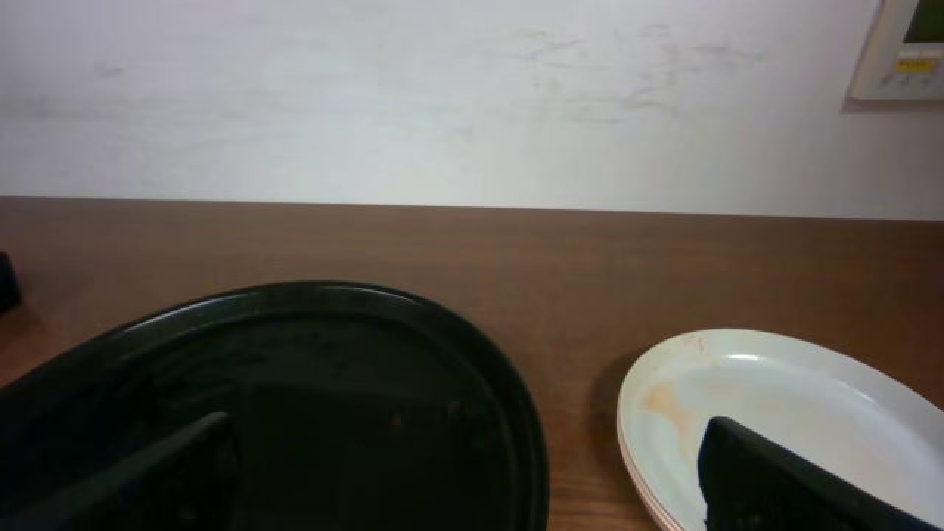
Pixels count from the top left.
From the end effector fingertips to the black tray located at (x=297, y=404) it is 267 mm.
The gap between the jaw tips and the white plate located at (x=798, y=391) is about 322 mm.
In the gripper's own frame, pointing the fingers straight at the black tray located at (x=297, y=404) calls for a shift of 118 mm to the left and 153 mm down.
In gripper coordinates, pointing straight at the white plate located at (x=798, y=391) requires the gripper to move down.
